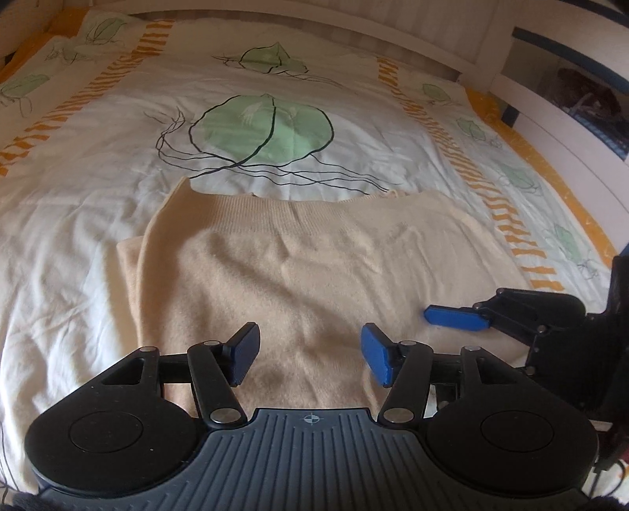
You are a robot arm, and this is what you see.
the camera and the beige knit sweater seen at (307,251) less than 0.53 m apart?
Yes
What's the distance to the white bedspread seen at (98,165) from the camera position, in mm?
292 mm
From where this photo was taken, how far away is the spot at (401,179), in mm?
404 mm
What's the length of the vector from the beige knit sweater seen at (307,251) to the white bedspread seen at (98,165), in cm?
30.0 cm
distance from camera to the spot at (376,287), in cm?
23.7 cm
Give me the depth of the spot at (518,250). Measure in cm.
36.5 cm
